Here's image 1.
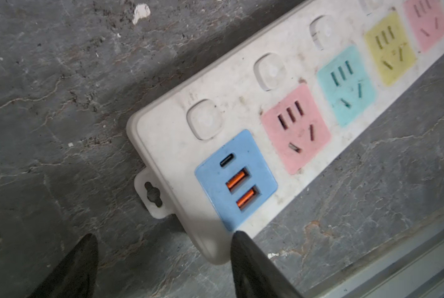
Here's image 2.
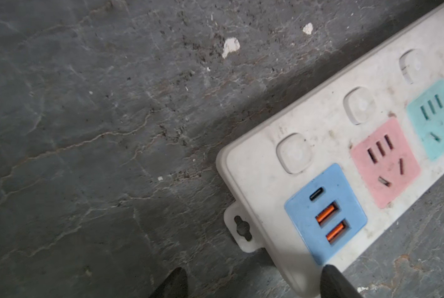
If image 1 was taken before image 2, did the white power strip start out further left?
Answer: yes
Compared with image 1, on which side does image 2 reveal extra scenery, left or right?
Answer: left
